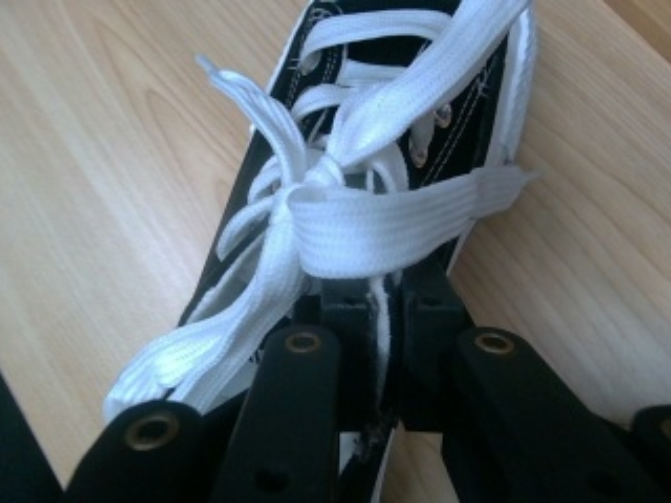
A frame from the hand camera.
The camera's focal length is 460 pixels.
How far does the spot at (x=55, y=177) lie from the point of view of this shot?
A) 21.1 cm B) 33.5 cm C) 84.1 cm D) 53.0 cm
A
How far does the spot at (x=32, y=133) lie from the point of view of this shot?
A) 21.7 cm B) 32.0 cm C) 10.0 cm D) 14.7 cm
A
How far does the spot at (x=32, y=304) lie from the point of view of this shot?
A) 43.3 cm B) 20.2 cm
B
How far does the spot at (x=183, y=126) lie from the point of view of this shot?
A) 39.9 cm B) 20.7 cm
B
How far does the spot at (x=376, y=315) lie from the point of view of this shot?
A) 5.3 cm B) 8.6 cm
B
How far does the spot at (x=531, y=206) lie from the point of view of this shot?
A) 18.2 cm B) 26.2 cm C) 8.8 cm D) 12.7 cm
A
